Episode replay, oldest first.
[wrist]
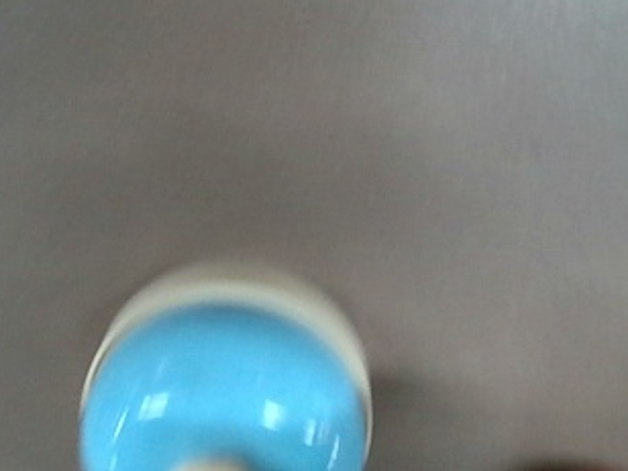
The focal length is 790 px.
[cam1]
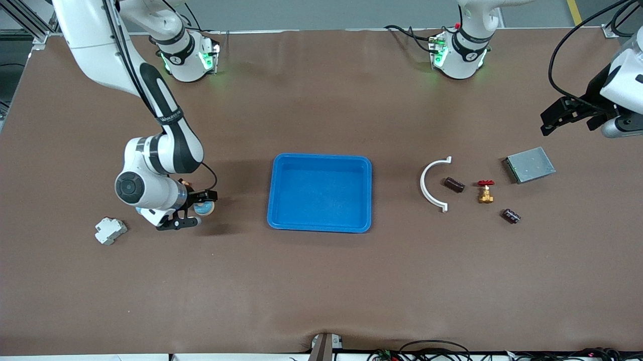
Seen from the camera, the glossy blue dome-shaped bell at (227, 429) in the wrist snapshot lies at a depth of 143 mm.
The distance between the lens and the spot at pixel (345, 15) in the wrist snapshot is 156 mm.
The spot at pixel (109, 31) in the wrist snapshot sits 157 mm from the camera.
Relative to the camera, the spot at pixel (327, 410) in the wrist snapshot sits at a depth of 152 mm.
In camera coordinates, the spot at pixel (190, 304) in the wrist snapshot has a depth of 162 mm.
